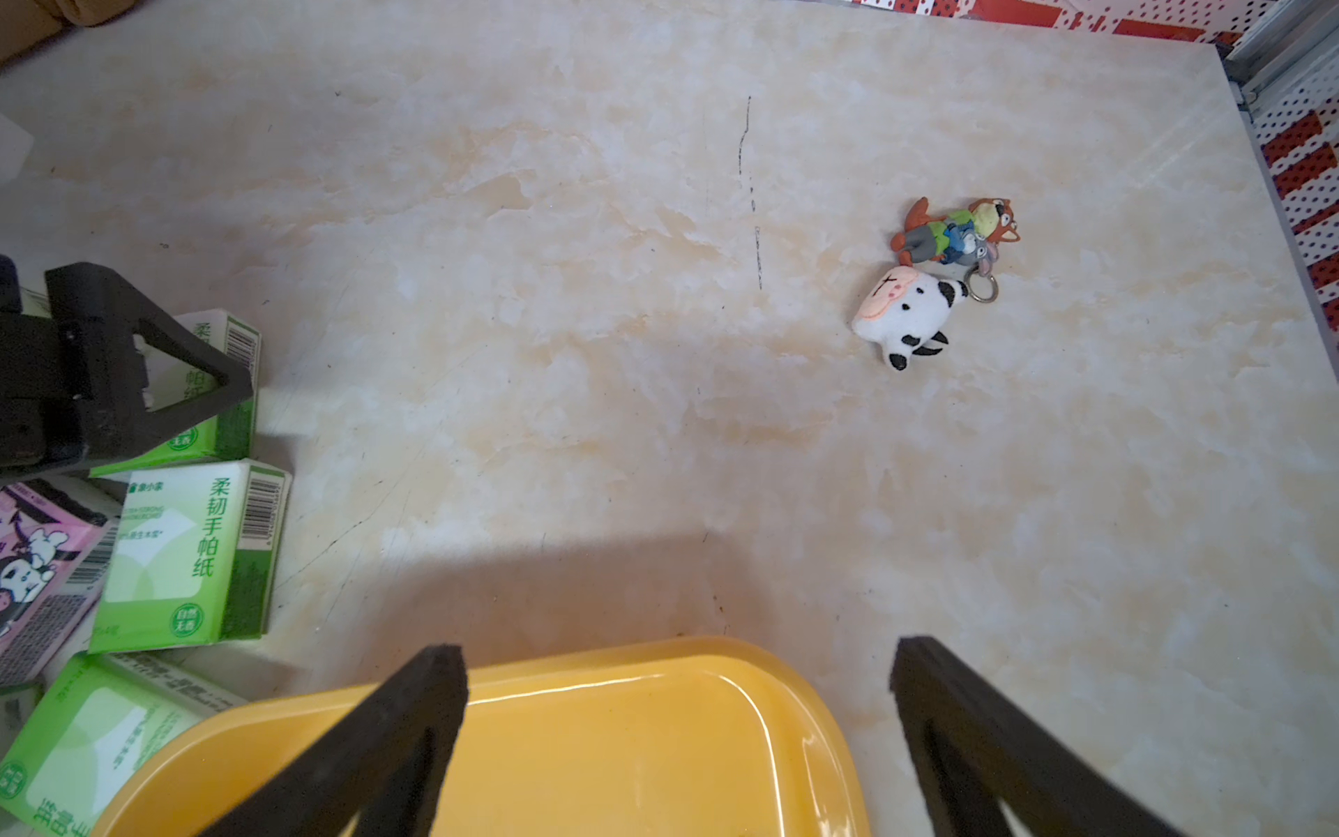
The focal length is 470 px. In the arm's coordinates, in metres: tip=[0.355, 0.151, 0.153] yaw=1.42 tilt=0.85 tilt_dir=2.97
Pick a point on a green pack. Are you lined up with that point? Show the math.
Green pack: at (118, 704)
Where the gripper would land if lowered straight down: (668, 651)
Error right in the picture ≈ -0.226 m
Error up in the picture ≈ -0.020 m
Picture right, in the arm's axes = (cos(yaw), sin(yaw)) = (cos(1.42), sin(1.42)) = (0.150, 0.989)
Picture up, in the arm's axes = (-sin(yaw), cos(yaw)) = (-0.989, 0.150)
Move = error right × picture right + error up × picture up = -0.226 × (0.150, 0.989) + (-0.020) × (-0.989, 0.150) = (-0.014, -0.227) m
Goal = tip + move = (0.355, 0.151) + (-0.014, -0.227) = (0.341, -0.076) m
Distance to move = √((-0.014)² + (-0.227)²) = 0.227 m
Lined up (within 0.02 m)? 0.227 ≥ 0.02, so no
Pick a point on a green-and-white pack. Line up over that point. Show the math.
Green-and-white pack: at (202, 515)
Where the gripper would land if lowered straight down: (668, 651)
Error right in the picture ≈ -0.217 m
Error up in the picture ≈ 0.052 m
Picture right, in the arm's axes = (cos(yaw), sin(yaw)) = (cos(1.42), sin(1.42)) = (0.150, 0.989)
Picture up, in the arm's axes = (-sin(yaw), cos(yaw)) = (-0.989, 0.150)
Move = error right × picture right + error up × picture up = -0.217 × (0.150, 0.989) + 0.052 × (-0.989, 0.150) = (-0.084, -0.207) m
Goal = tip + move = (0.355, 0.151) + (-0.084, -0.207) = (0.271, -0.056) m
Distance to move = √((-0.084)² + (-0.207)²) = 0.223 m
Lined up before the move (within 0.02 m)? 0.223 ≥ 0.02, so no
